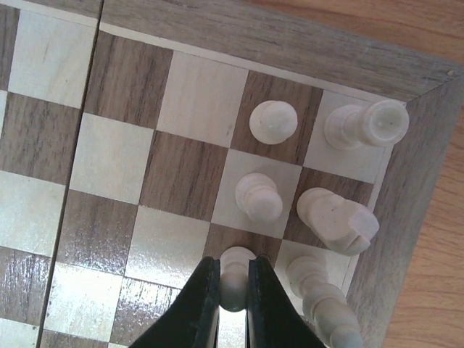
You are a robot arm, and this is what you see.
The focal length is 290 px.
width (the cream-white rook seen at 379,125): 1.1 centimeters
proximity winner the chequered wooden board vs the cream-white rook seen at 379,125: the cream-white rook
